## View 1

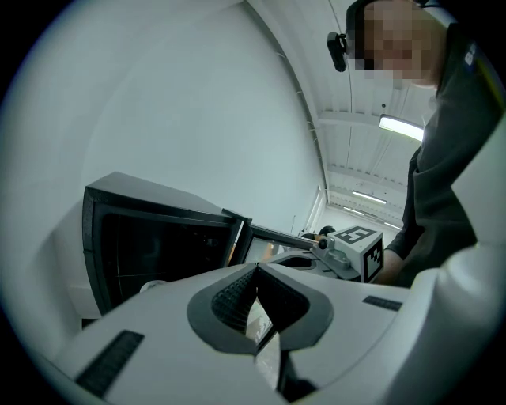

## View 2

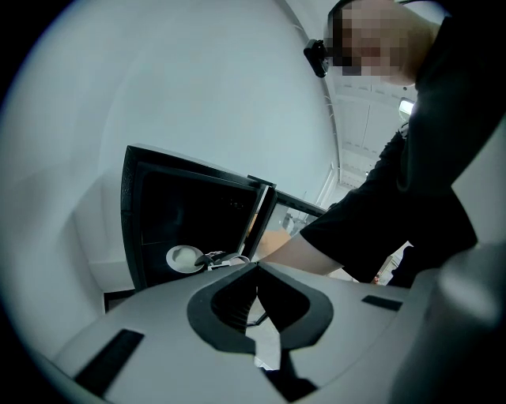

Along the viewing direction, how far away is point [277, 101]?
roughly 3.0 feet
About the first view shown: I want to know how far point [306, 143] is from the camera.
roughly 6.3 feet
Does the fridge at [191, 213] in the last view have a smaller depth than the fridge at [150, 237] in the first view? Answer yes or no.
no
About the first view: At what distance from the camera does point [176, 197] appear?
roughly 1.1 feet
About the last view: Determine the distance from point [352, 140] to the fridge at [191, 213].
roughly 12.1 feet
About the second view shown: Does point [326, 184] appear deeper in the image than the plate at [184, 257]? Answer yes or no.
yes
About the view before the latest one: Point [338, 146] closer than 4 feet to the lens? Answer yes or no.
no
